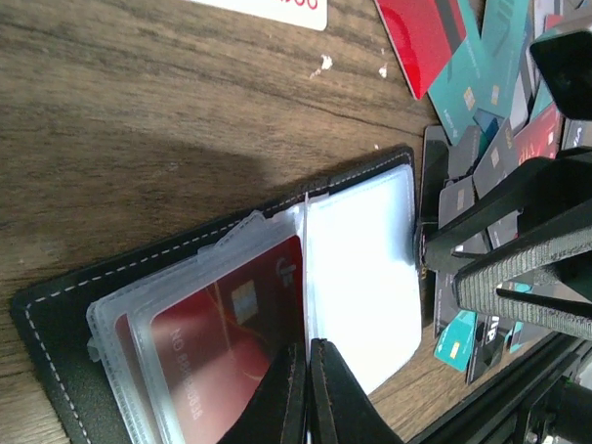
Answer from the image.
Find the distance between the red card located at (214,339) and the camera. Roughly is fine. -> It's about 10 centimetres away.
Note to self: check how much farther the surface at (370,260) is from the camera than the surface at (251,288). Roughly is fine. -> Roughly 5 centimetres.
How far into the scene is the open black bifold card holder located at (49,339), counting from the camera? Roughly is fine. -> It's about 9 centimetres away.
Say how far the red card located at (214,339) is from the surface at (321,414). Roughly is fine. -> Looks like 5 centimetres.
